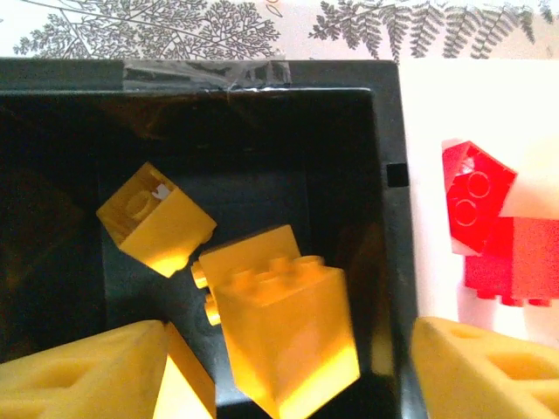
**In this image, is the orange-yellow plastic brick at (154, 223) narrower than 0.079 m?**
Yes

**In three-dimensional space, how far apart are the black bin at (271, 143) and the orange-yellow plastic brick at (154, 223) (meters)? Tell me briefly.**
Straight line: 0.060 m.

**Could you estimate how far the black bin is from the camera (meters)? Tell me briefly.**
The camera is 0.151 m from the black bin.

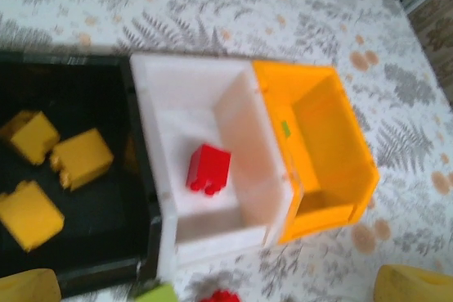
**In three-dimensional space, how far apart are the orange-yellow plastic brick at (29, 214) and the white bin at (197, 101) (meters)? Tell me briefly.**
Straight line: 0.197 m.

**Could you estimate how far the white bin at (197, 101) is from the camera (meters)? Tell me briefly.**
The camera is 0.349 m from the white bin at (197, 101).

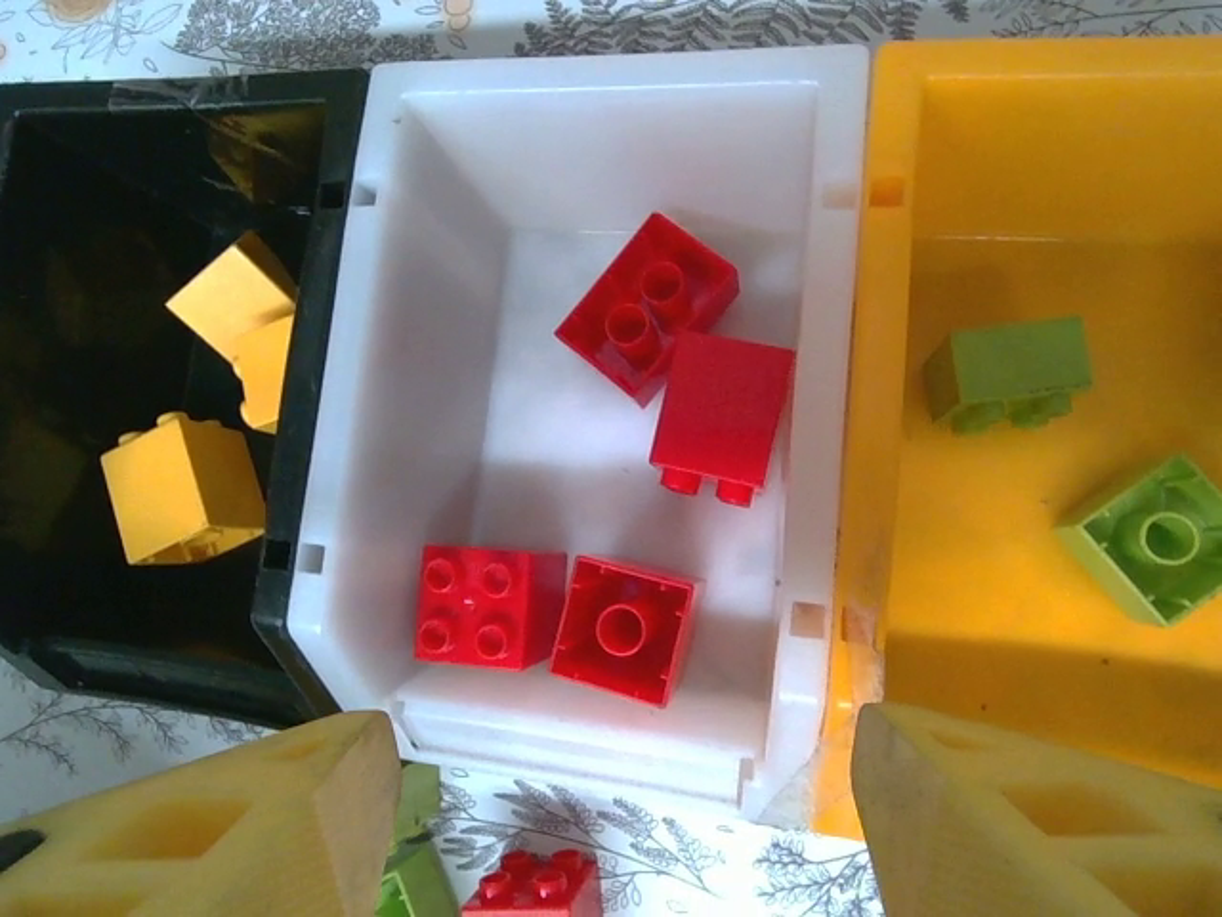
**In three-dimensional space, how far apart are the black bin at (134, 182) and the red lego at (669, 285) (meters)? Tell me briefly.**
Straight line: 0.181 m.

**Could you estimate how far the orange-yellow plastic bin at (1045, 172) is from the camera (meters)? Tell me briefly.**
The camera is 0.180 m from the orange-yellow plastic bin at (1045, 172).

